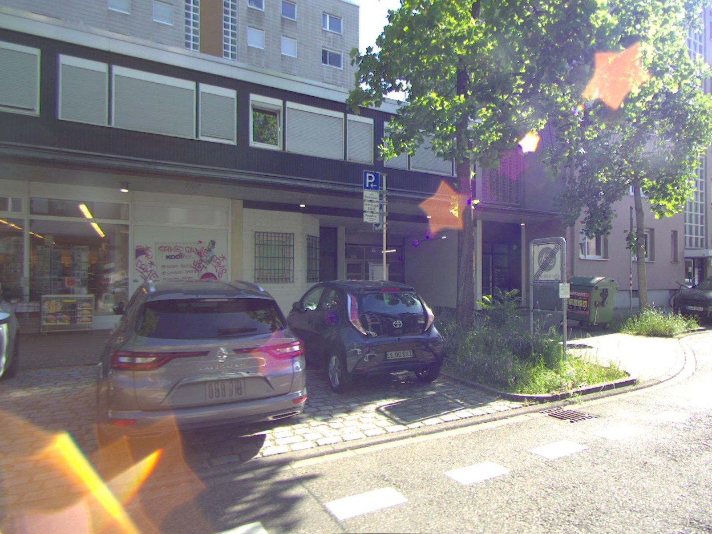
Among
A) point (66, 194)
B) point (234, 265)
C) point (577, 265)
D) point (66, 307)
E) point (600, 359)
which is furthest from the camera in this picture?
point (577, 265)

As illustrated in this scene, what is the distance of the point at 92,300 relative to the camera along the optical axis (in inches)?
460

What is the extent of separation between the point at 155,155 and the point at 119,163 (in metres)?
0.89

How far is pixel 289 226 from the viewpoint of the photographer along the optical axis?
1378 cm

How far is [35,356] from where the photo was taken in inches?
305

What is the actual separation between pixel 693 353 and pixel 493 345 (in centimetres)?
512

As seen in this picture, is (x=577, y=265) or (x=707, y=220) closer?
(x=577, y=265)

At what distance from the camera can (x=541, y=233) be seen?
17.3 metres

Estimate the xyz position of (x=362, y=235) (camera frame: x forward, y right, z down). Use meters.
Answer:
(20.78, 0.34, -1.43)

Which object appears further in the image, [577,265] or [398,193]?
[577,265]

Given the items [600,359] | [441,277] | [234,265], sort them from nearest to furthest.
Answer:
[600,359]
[234,265]
[441,277]

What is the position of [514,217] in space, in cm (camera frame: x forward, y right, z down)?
(1716, 632, -188)

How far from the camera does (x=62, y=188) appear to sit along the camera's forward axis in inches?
441

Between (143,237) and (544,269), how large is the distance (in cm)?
1010

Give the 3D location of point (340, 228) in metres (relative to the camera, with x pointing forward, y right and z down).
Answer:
(17.38, -0.61, -1.44)

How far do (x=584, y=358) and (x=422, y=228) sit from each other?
11997 mm

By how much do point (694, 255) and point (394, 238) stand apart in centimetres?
1515

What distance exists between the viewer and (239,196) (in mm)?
12857

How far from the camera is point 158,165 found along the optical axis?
1214cm

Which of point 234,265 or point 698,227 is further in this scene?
point 698,227

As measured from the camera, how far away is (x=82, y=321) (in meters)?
10.8

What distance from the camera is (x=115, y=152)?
11.7 metres

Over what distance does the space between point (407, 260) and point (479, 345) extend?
1428cm
